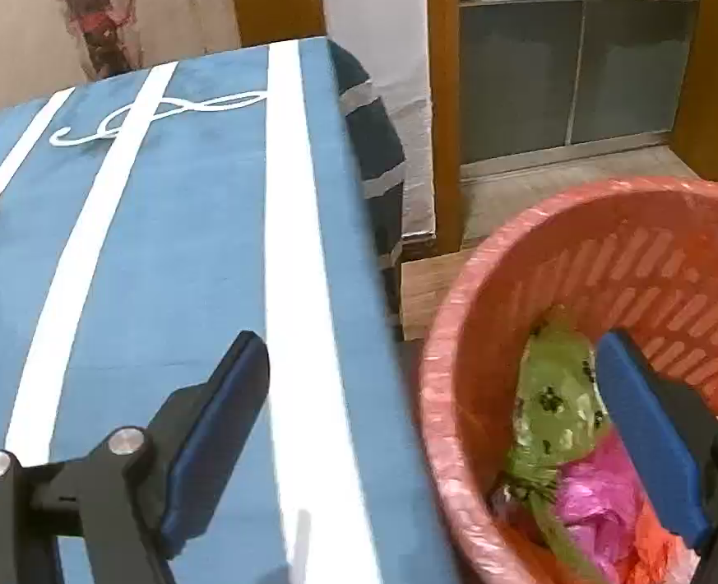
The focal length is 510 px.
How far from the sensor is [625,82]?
1.337 m

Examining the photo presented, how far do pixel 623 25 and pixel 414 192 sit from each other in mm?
843

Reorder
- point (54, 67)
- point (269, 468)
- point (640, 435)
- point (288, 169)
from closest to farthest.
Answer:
point (640, 435) < point (269, 468) < point (288, 169) < point (54, 67)

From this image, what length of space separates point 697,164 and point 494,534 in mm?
1722

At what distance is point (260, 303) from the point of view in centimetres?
23.1

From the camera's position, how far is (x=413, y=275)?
4.244 feet

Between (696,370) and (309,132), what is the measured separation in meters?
0.348

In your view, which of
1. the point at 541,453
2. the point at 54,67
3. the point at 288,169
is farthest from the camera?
the point at 54,67

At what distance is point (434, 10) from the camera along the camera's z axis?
33.16 inches

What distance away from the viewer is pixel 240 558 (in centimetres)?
15.2

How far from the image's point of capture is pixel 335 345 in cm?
21.0

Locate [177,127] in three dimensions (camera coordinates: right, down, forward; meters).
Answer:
(-0.147, -0.123, 0.367)

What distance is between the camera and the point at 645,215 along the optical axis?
0.272 meters

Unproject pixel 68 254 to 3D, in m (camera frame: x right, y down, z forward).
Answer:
(-0.178, -0.015, 0.272)

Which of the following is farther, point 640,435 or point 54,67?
point 54,67

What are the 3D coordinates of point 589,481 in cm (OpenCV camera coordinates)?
(12.4, 11.3, 25.2)

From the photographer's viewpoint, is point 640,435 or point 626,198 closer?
point 640,435

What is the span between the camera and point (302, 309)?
22.6cm

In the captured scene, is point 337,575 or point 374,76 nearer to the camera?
point 337,575

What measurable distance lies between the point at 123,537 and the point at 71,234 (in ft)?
0.918

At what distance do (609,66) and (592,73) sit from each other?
0.067m

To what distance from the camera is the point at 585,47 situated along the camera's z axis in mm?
1239

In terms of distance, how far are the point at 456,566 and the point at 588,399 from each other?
0.593ft
